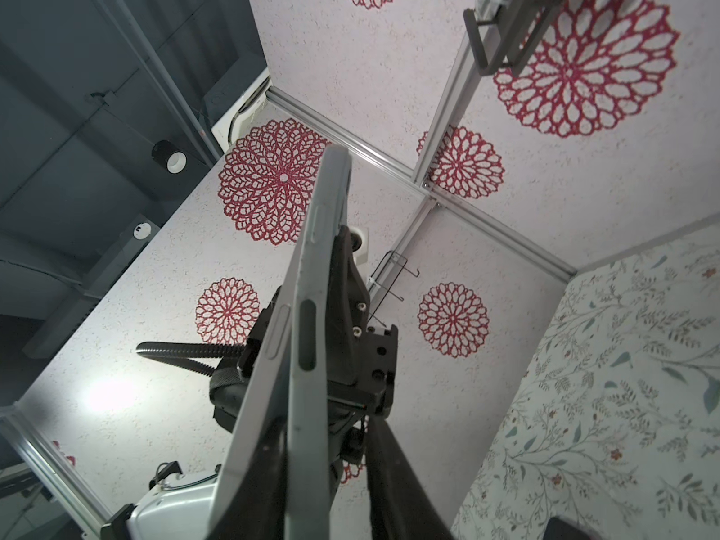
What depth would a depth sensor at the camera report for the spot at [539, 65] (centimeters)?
Maybe 47.5 cm.

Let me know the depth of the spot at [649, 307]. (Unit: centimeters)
Its depth is about 48.6 cm.

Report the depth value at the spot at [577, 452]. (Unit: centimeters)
It's 44.9 cm away.

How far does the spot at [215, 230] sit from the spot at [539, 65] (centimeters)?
Just about 76.8 cm.

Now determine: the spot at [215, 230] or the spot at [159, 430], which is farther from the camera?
The spot at [215, 230] is deeper.

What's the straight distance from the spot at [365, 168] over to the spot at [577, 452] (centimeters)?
Somewhere around 71.4 cm.

